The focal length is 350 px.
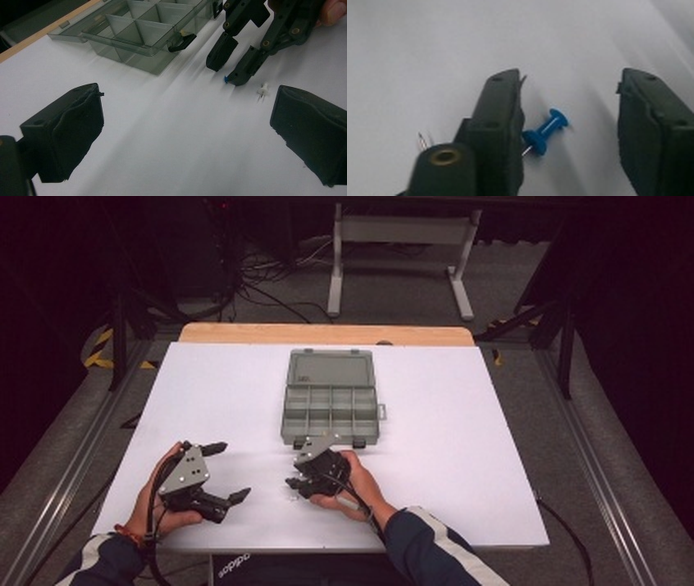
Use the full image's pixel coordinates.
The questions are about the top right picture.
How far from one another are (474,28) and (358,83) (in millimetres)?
44

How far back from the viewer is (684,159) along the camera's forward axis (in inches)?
2.56

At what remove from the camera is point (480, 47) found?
5.03 inches

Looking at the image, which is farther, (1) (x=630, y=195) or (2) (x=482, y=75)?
(2) (x=482, y=75)

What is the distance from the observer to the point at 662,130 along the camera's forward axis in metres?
0.066

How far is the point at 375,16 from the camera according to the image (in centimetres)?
13.8

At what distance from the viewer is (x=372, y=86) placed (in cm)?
12.4

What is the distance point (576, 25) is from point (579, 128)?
0.041 m

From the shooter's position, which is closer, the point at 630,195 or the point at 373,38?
the point at 630,195

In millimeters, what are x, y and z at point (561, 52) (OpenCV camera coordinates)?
(15, -16, 124)

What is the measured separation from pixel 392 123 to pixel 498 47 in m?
0.044

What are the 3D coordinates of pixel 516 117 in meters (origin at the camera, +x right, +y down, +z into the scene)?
(-0.001, 0.004, 0.081)

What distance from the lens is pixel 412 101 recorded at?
12.1 centimetres

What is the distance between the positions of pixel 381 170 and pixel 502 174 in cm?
5.9

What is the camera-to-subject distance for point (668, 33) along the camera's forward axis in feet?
0.409

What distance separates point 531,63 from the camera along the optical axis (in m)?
0.123

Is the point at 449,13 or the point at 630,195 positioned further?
the point at 449,13
